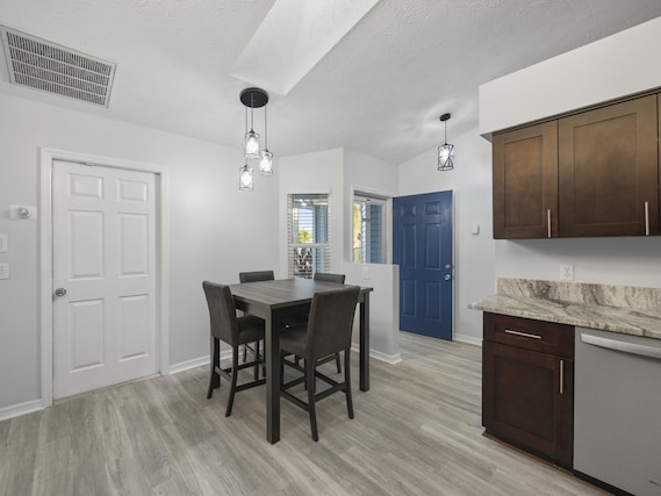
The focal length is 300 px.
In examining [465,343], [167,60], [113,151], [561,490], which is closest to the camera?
[561,490]

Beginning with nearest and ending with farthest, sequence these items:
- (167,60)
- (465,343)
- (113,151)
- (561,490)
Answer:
(561,490), (167,60), (113,151), (465,343)

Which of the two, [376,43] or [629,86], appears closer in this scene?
[629,86]

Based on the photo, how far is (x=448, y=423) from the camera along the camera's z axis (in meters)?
2.20

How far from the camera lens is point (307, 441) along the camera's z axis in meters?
2.01

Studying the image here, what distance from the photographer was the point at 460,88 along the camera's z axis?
2894 millimetres

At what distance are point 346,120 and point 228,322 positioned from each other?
2341 mm

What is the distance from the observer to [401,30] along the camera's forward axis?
2.09 metres

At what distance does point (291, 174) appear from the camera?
3.91 metres

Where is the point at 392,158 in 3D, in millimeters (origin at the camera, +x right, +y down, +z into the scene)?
(892, -1300, 4403)

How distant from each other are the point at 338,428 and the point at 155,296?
214 centimetres

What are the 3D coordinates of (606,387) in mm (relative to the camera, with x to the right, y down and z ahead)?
(1408, 709, 1557)

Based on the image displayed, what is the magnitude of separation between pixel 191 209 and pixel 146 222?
42 centimetres

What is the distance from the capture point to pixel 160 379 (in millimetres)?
2922

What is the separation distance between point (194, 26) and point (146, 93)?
2.85ft

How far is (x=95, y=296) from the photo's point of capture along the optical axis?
105 inches

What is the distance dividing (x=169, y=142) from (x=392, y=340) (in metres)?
3.11

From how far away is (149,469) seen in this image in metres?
1.76

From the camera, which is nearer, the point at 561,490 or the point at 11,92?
the point at 561,490

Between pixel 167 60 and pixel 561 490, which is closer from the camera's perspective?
pixel 561 490

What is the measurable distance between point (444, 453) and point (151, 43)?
3216 millimetres

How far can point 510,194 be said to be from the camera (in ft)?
7.12

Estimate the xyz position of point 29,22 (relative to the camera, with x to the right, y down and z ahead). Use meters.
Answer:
(-1.72, -1.29, 1.72)
